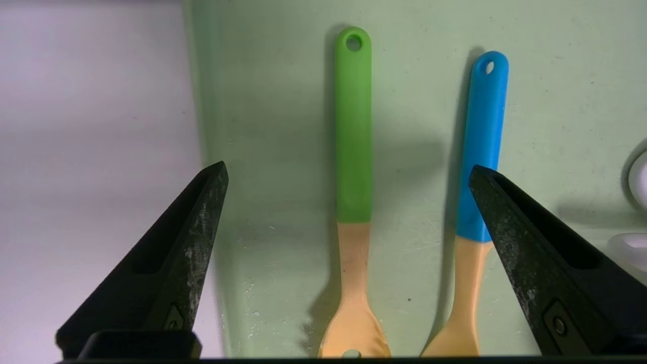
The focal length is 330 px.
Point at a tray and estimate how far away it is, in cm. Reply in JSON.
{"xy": [259, 41], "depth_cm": 13.2}
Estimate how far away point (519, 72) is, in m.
0.136
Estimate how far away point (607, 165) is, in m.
0.145
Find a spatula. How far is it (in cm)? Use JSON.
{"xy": [455, 343], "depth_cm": 15.4}
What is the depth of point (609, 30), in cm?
13.2
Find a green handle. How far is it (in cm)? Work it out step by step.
Position in the image: (354, 147)
Edges: (352, 27), (353, 222)
Apparent size = √((353 − 352)² + (222 − 27)²) = 195 px
Physical size ≈ 7.8 cm
Distance = focal length × physical size ÷ apparent size = 330 × 7.8 ÷ 195 = 13.2 cm
